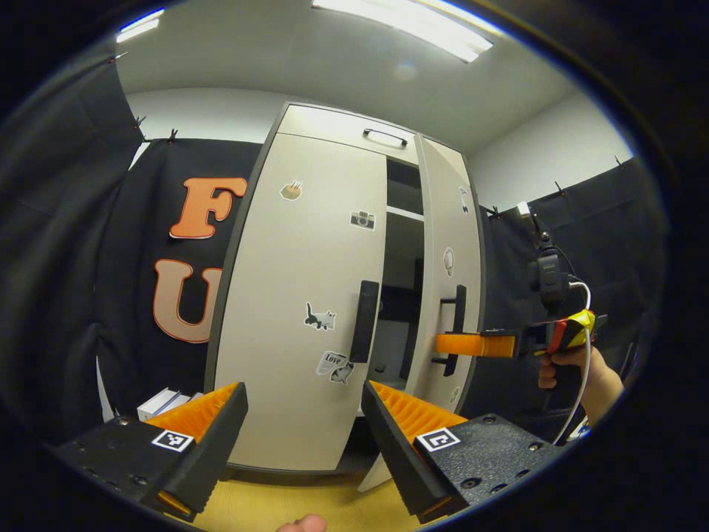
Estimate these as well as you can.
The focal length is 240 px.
the point at x=168, y=352 camera distance = 61.0 centimetres.
the point at x=266, y=394 camera distance = 32.3 centimetres.
camera proximity the point at x=244, y=344 vs the point at x=220, y=98 = The point at x=244, y=344.
the point at x=317, y=299 range from camera = 38.2 centimetres.
the point at x=124, y=166 distance from lens = 52.3 centimetres.
measured depth of the point at x=258, y=326 = 34.3 centimetres.
Distance (the point at x=168, y=352, the point at x=258, y=326) = 63.5 centimetres.
